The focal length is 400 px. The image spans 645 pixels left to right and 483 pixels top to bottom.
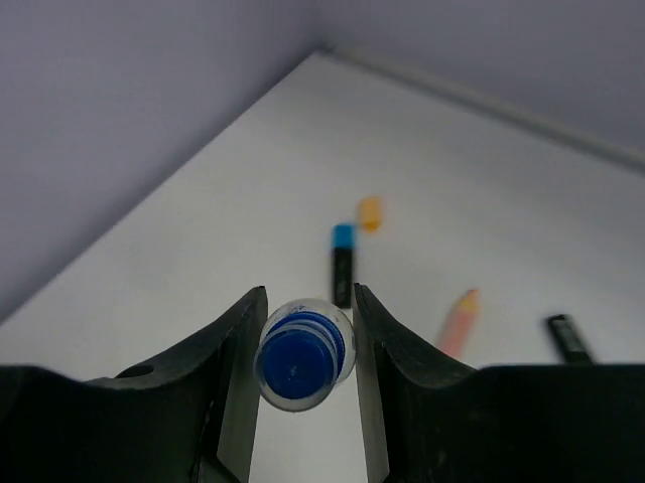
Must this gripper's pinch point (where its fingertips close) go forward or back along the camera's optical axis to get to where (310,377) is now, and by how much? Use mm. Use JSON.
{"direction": "back", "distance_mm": 41}

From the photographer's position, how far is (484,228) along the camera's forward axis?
0.453 metres

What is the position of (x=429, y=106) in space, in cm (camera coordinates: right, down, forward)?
(15.1, -19.8, 56.9)

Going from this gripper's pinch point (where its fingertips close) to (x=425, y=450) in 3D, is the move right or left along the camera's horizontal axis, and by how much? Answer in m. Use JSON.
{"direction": "right", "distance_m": 0.020}

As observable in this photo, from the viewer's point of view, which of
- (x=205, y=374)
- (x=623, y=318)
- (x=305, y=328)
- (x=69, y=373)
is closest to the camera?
(x=205, y=374)

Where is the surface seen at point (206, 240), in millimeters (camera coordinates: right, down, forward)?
(-153, -4, 513)

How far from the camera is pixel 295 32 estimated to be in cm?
67.2

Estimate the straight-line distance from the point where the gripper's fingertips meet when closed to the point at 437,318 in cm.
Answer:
29.3

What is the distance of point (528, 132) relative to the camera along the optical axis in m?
0.515

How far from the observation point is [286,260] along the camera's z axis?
47.8 cm

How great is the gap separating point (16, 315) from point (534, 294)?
62.2 cm

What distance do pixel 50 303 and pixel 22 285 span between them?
77mm

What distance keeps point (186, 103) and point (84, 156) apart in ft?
0.532

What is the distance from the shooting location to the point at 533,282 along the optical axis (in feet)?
1.349

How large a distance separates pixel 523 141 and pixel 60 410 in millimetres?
567

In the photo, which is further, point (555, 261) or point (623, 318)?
point (555, 261)

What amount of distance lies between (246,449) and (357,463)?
0.958 ft

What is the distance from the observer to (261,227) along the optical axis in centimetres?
50.9

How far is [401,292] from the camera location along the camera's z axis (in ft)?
1.416

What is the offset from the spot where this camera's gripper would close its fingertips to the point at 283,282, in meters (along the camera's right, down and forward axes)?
(-0.042, 0.025, 0.313)

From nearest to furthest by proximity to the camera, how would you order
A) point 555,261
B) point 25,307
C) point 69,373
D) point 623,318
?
1. point 623,318
2. point 555,261
3. point 69,373
4. point 25,307

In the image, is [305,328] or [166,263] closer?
[305,328]

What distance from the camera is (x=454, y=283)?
426 mm

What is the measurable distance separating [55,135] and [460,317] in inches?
20.14

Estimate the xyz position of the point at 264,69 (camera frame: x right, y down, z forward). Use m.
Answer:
(-0.100, -0.293, 0.664)

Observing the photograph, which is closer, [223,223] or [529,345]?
[529,345]

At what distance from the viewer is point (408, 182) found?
50.5 centimetres
